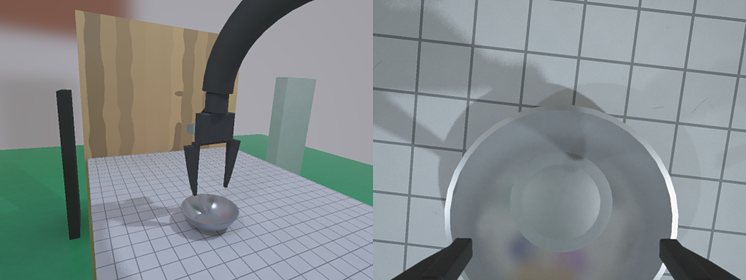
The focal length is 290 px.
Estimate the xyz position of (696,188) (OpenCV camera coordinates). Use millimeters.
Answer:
(97, 34, 204)

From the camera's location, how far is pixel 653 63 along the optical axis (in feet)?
0.645

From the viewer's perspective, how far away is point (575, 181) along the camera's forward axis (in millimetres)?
200

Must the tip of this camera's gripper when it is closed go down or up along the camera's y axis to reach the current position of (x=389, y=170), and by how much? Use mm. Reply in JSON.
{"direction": "up", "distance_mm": 25}

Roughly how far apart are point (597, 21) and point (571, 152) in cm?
9.0

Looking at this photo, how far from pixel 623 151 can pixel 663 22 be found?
9.3 centimetres

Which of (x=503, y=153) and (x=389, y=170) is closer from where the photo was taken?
(x=503, y=153)

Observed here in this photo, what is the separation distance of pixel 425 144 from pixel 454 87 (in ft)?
0.150

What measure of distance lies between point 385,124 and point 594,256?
17.3 cm

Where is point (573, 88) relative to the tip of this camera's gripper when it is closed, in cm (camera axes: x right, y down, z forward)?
(0.7, -8.3, 7.3)

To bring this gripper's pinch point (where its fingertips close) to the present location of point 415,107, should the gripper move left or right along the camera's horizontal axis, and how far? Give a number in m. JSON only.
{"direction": "left", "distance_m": 0.104}

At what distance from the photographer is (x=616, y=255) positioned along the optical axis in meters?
0.192

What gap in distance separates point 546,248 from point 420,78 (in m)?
0.148

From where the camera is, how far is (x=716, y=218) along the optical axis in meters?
0.205

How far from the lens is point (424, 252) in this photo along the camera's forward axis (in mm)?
211

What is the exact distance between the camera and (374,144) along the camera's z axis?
0.670 feet

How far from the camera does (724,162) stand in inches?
7.95

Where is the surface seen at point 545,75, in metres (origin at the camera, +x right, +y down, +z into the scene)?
(-0.009, -0.044, 0.198)

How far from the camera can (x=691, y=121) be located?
20.0 cm

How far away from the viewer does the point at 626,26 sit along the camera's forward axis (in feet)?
0.638

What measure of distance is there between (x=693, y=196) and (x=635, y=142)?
76 mm

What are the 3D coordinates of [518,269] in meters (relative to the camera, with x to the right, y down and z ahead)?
(-0.027, 0.087, 0.193)

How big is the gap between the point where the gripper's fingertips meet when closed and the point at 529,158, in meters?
0.083
